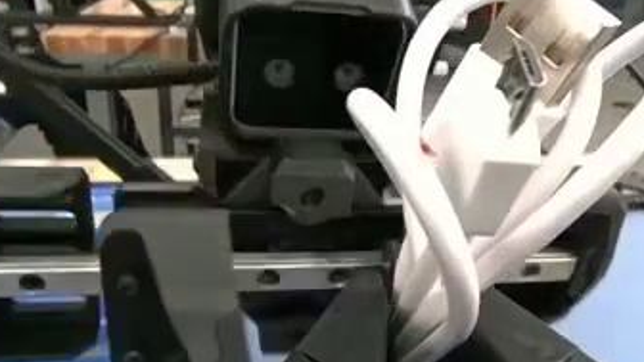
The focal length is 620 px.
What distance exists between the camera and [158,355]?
0.142 metres

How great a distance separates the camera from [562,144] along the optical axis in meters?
0.086

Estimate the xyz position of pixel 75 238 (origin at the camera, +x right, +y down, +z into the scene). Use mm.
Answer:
(-63, 15, 166)

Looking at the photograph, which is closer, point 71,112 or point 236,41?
point 236,41

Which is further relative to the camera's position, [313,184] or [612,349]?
[612,349]

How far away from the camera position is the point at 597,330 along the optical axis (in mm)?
448

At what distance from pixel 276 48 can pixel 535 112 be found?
88 millimetres

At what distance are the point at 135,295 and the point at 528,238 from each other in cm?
9.6

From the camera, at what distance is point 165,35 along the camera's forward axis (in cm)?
150.1

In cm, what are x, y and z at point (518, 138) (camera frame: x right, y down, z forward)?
(2.8, -0.6, 8.7)

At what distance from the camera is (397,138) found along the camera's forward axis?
0.085 metres

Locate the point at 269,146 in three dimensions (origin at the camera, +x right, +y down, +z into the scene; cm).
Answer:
(-1.4, -1.0, 17.9)

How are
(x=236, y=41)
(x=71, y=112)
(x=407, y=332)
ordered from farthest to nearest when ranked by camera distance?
(x=71, y=112) → (x=236, y=41) → (x=407, y=332)

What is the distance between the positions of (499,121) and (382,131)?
1.7 cm

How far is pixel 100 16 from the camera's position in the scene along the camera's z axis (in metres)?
1.627

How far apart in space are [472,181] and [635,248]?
555 millimetres

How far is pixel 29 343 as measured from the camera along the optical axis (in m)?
0.174

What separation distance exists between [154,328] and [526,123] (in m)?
0.096

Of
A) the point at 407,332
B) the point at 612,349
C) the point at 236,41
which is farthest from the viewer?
the point at 612,349

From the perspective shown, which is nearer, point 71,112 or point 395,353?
point 395,353

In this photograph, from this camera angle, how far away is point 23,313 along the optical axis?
6.85 inches

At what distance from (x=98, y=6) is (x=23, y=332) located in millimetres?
1789

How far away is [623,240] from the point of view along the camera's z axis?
0.576 m
